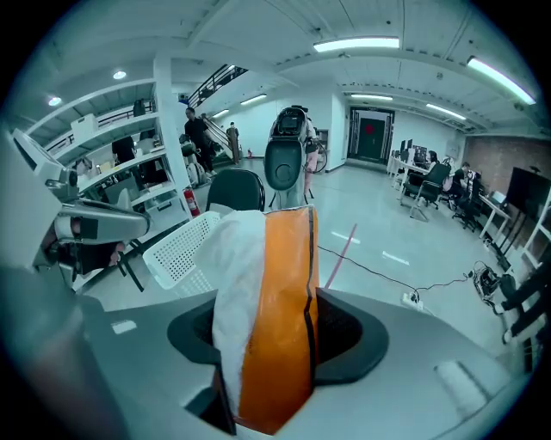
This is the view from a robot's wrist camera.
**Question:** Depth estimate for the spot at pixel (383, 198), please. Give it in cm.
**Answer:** About 208.1 centimetres from the camera.

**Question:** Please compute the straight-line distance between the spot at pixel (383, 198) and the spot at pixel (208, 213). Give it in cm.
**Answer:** Straight line: 287.7 centimetres.

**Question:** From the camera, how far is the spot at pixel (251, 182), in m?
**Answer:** It's 0.472 metres away.

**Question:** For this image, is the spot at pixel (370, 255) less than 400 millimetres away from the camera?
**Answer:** no

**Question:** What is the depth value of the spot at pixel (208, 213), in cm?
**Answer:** Close to 58.2 centimetres.

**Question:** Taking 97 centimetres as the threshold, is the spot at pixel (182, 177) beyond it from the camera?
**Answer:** yes

